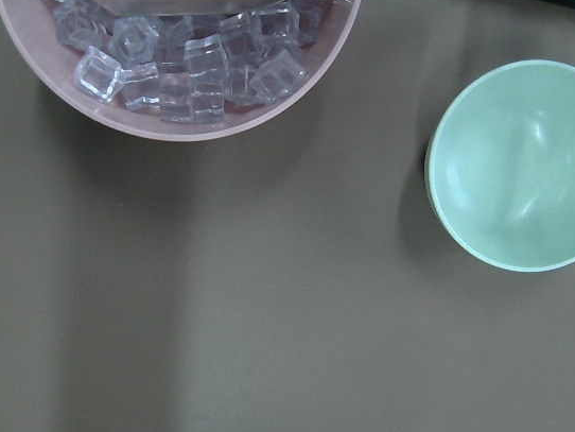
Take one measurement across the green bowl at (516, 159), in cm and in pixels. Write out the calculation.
Actual span ≈ 13.3 cm
Edge pixels: (516, 63), (516, 270)
Apparent span = 270 - 63 = 207 px
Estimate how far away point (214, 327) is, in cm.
37.1
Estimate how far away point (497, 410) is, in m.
0.38
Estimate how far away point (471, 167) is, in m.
0.36
